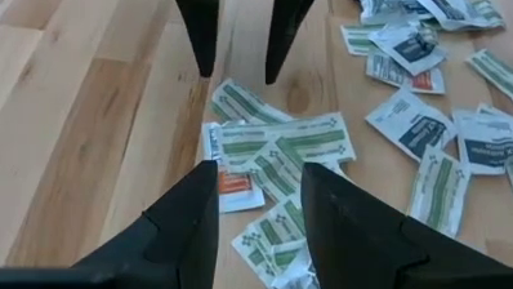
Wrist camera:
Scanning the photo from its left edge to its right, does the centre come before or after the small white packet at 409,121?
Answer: before
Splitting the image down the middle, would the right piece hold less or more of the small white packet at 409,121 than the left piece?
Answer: more
